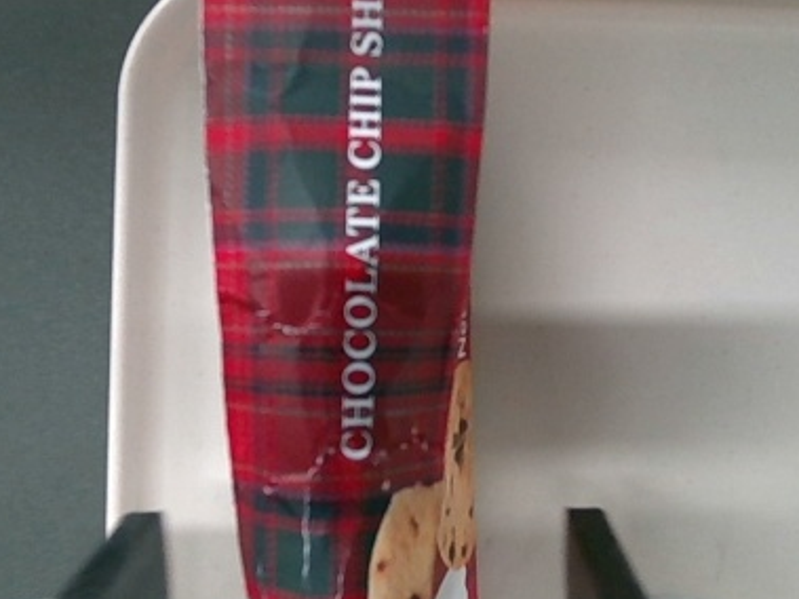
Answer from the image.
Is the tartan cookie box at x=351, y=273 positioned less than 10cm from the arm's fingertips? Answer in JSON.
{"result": true}

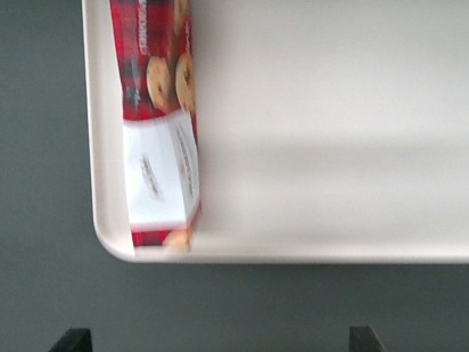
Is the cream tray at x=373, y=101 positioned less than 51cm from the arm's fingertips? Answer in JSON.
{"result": true}

